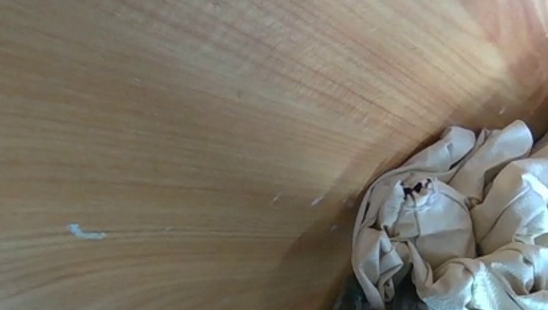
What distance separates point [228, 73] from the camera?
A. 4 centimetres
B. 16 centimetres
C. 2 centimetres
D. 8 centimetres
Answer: D.
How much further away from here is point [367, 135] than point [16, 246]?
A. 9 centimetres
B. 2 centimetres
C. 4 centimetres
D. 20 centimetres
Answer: C.
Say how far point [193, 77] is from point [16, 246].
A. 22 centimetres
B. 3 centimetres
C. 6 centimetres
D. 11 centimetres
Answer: B.
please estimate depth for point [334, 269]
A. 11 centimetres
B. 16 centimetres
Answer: B.
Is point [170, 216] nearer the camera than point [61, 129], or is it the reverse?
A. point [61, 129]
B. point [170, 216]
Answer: A.
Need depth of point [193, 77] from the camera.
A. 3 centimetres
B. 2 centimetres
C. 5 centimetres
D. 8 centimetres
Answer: D.
